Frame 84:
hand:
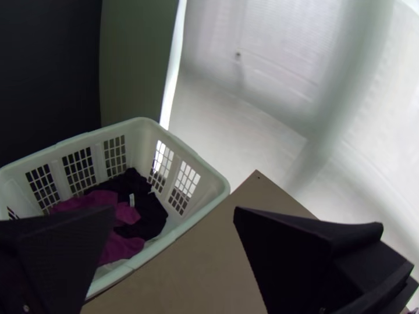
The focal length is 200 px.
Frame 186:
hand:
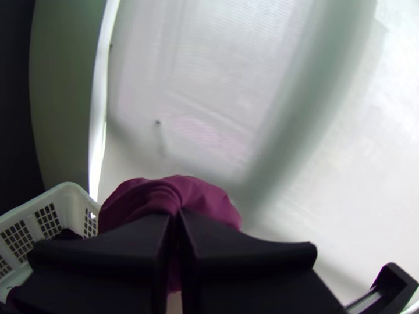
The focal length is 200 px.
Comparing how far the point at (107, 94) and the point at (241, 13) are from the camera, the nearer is the point at (241, 13).
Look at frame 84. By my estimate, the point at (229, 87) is 591 millimetres from the camera.
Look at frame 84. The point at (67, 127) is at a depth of 946 millimetres.
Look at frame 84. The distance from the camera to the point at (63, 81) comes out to 783 millimetres.
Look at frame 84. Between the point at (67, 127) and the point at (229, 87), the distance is 947 millimetres.
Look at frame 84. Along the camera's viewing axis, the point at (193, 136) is 765 millimetres out.
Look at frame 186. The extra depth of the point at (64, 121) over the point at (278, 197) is 136 millimetres.
